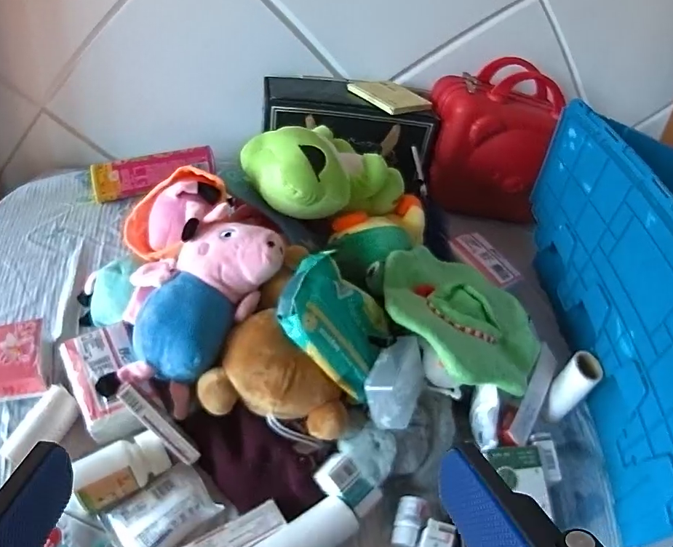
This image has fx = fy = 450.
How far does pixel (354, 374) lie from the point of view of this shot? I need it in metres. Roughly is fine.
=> Around 0.41 metres.
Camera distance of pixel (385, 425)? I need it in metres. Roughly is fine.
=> 0.41 metres or so.
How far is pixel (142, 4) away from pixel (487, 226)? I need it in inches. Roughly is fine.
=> They're about 28 inches apart.
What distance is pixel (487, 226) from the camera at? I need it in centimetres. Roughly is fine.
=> It's about 81 centimetres away.
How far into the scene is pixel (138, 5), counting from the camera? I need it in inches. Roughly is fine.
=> About 23 inches.
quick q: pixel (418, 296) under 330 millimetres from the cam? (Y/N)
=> N
